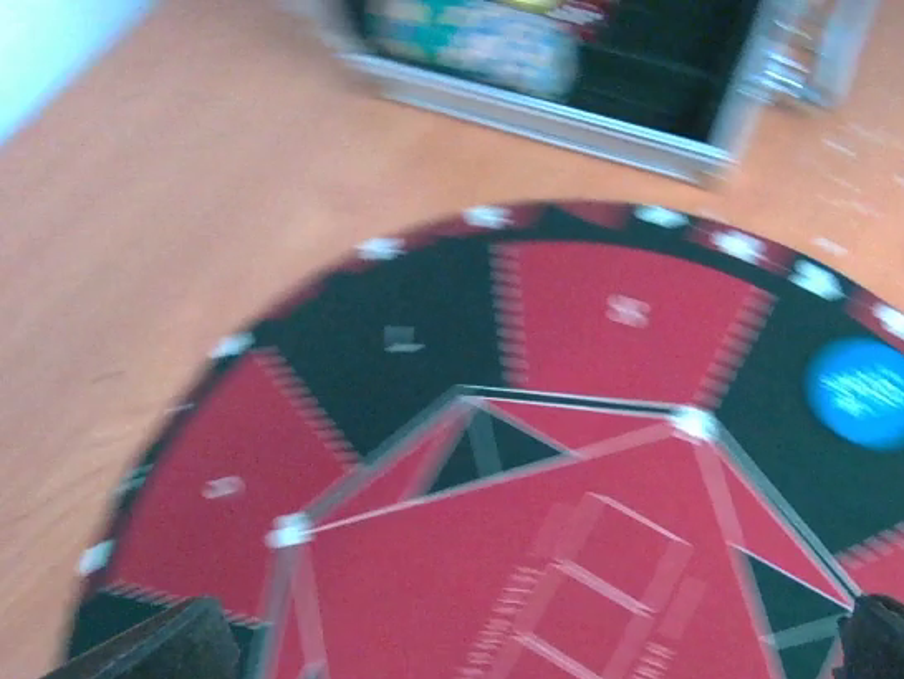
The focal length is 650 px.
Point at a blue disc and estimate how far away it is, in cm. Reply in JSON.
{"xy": [866, 390], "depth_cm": 30.0}
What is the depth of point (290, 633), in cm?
30.9
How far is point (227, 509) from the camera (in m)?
0.326
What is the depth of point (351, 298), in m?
0.343
